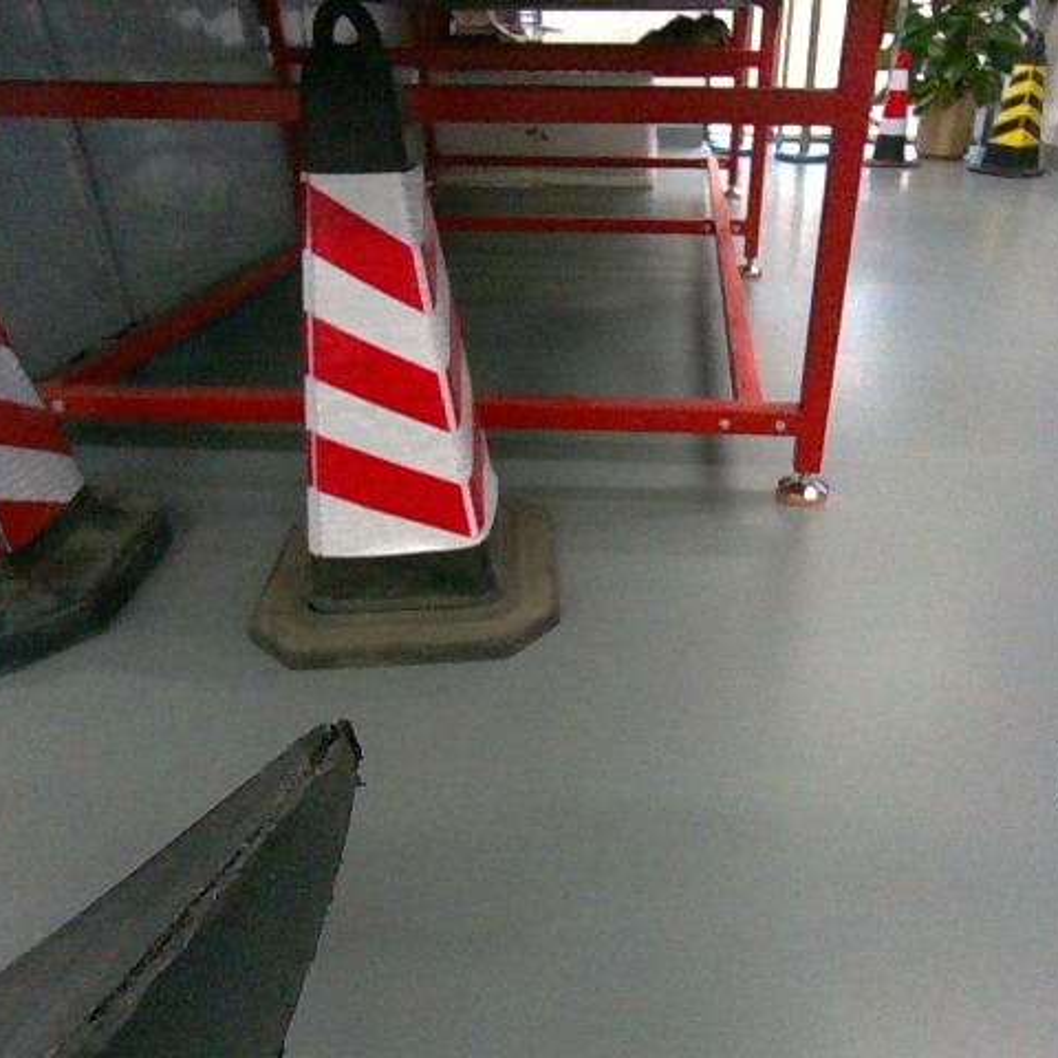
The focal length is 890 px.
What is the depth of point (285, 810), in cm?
8.5
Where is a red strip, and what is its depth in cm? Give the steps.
Position in the image: (340, 236)
Edge pixels: (349, 272), (377, 227)
Span in the image = √((377 − 349)² + (272 − 227)²) = 53 px
Physical span ≈ 5.3 cm
Depth = focal length × physical span ÷ span in the image = 890 × 5.3 ÷ 53 = 89.0 cm
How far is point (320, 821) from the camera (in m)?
0.093
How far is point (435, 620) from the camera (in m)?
1.031
